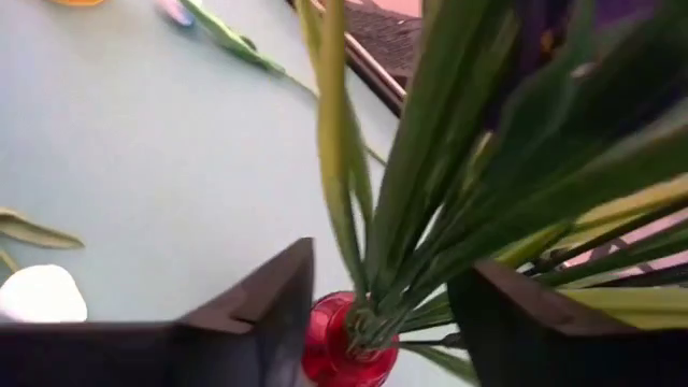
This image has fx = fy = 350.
How much distance separates the camera from the spot at (219, 160) (cm)? Digits only.
31.4
closer one? the spot at (174, 92) / the spot at (374, 263)
spot at (374, 263)
closer to camera: the spot at (149, 95) or the spot at (553, 165)?
spot at (553, 165)
From where this photo was taken, how far away is the spot at (278, 240) (cm)? Digits only.
29.9
Quick one: depth of the spot at (288, 215) (cm)? Digits only.
31.2
Let me check the distance from the spot at (174, 92) to the spot at (149, 95). Use cm. Digits only.
2.1
